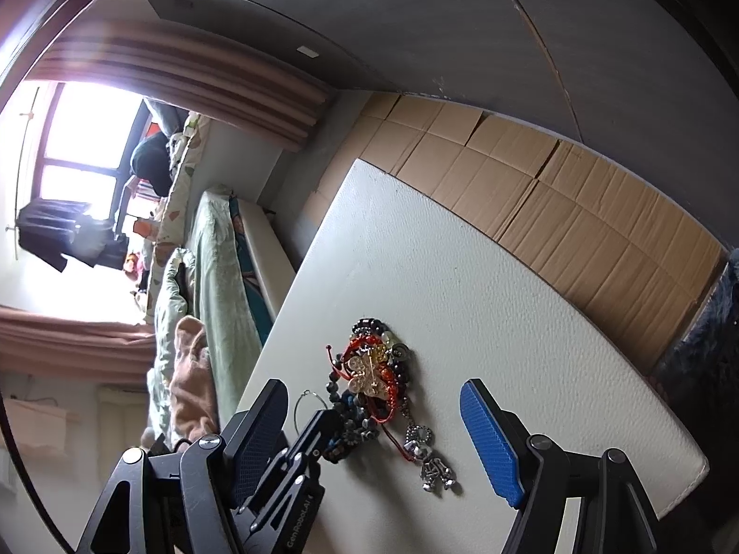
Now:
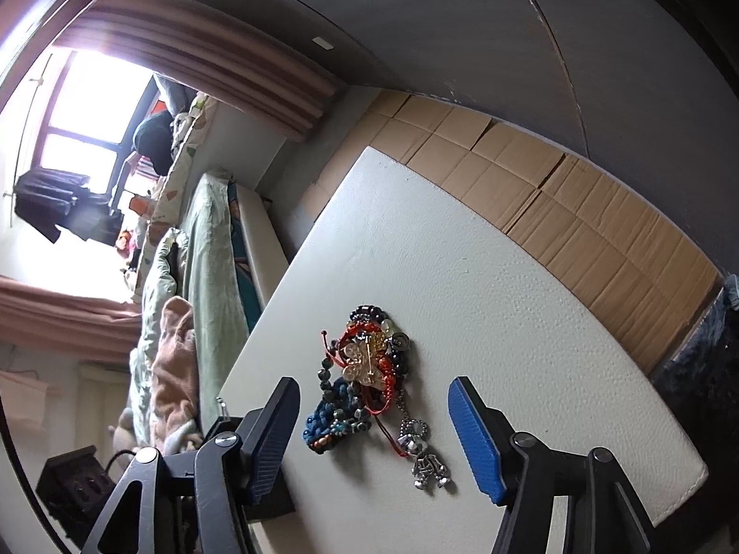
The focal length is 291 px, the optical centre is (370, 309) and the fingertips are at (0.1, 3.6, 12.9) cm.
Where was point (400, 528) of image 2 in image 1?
[413, 529]
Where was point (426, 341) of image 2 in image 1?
[426, 351]
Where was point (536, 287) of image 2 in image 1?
[525, 293]
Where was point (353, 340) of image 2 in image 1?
[356, 353]
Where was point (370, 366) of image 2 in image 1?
[374, 378]
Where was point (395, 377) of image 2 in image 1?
[398, 387]
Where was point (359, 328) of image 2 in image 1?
[361, 341]
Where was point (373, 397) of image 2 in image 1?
[378, 407]
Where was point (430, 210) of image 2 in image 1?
[422, 221]
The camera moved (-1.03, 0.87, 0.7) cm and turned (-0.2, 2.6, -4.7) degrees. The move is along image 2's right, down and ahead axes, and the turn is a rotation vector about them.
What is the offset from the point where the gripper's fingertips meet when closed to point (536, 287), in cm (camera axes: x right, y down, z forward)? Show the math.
Same point in image 1: (525, 293)
Lens distortion: too large to triangulate
Estimated depth ≈ 13.3 cm
Right of the camera ≈ 8.6 cm
Down from the camera ≈ -1.1 cm
Offset = (right, down, depth) − fingertips = (8.6, -1.1, 13.3) − (0.1, 3.6, 12.9) = (8.5, -4.7, 0.4) cm
Between the fingers? no
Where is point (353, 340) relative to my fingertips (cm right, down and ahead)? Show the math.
Same point in image 1: (356, 353)
Lens distortion: small
With the camera's turn undone = (356, 353) rotated by (0.2, -2.6, 4.7) degrees = (339, 350)
Disparity in x = 339 − 353 = -14 px
Pixels from centre = 339 − 370 = -31 px
Depth = (focal length × move right − pixels from centre × move ahead) ÷ disparity = (291 × (-1.03) − (-31) × 0.7) ÷ (-14) = (-299.73 − (-21.7)) ÷ (-14) = -278.03 ÷ (-14) = 19.9 cm
Right of the camera = (x − centre x) × depth ÷ focal length = (353 − 370) × 19.9 ÷ 291 = -1.2 cm
Down from the camera = (y − centre y) × depth ÷ focal length = (340 − 309) × 19.9 ÷ 291 = 2.1 cm
Offset = (right, down, depth) − fingertips = (-1.2, 2.1, 19.9) − (0.1, 3.6, 12.9) = (-1.3, -1.5, 7.0) cm
Between the fingers? no
